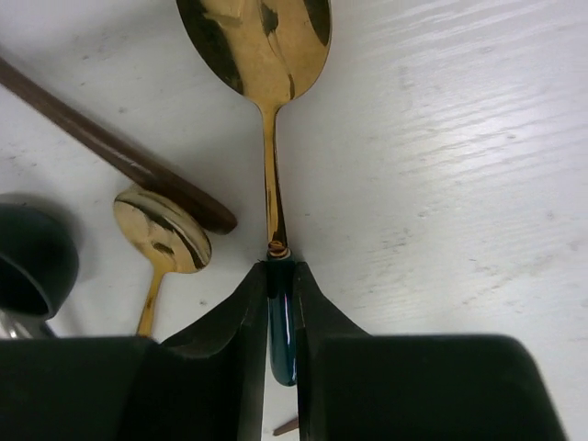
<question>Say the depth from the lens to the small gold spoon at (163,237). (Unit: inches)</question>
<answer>From the viewpoint of this photo, the small gold spoon at (163,237) is 5.0 inches away.</answer>
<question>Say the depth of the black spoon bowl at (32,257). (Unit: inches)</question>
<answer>From the viewpoint of this photo, the black spoon bowl at (32,257) is 4.9 inches away.</answer>
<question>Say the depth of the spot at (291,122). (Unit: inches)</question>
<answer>From the viewpoint of this photo, the spot at (291,122) is 4.5 inches away.</answer>
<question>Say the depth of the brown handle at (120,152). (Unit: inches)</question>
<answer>From the viewpoint of this photo, the brown handle at (120,152) is 4.7 inches away.</answer>
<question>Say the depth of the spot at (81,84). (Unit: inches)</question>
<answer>From the viewpoint of this photo, the spot at (81,84) is 4.4 inches away.</answer>
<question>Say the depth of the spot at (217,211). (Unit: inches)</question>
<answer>From the viewpoint of this photo, the spot at (217,211) is 5.2 inches away.</answer>
